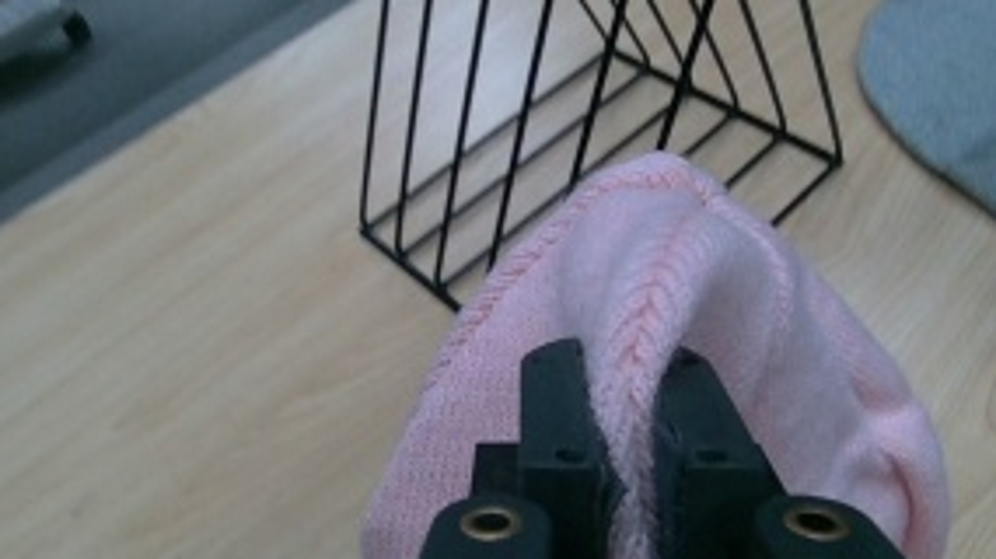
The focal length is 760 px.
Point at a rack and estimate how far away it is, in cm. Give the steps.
Position in the image: (718, 106)
Opposite edges: (368, 125), (833, 125)
Size in pixels = 833 - 368 = 465 px
Real size ≈ 25.8 cm
Distance = focal length × real size / size in pixels = 760 × 25.8 / 465 = 42.2 cm
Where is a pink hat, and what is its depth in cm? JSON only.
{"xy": [651, 270], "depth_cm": 10.4}
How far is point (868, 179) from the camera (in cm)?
37.1
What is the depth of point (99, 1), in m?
1.704
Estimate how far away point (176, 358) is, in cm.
36.4
